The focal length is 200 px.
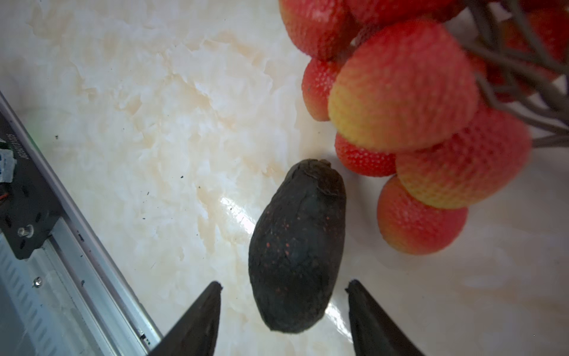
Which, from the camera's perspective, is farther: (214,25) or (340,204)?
(214,25)

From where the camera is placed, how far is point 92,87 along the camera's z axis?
207 mm

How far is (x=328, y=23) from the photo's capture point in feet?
0.245

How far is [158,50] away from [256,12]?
9.9cm

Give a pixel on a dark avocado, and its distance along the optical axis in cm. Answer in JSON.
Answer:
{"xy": [297, 246], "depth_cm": 9.3}

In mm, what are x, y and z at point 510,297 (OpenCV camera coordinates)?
(122, 60, 107)

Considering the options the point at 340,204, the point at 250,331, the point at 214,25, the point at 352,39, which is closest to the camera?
the point at 352,39

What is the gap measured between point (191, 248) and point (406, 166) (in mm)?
161

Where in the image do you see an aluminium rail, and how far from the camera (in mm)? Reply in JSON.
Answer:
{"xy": [76, 246], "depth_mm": 200}

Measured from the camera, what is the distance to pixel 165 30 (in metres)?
0.184

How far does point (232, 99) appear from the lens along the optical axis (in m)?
0.160

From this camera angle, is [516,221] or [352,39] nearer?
[352,39]

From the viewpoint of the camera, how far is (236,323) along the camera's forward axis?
0.489 ft

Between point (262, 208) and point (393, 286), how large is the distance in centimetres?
9.6

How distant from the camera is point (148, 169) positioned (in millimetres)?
181

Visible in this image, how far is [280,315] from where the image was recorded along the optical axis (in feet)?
0.319

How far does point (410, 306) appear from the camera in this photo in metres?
0.119

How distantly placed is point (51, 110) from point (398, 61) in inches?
13.41

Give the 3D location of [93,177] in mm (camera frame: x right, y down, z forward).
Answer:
(-190, 0, 200)
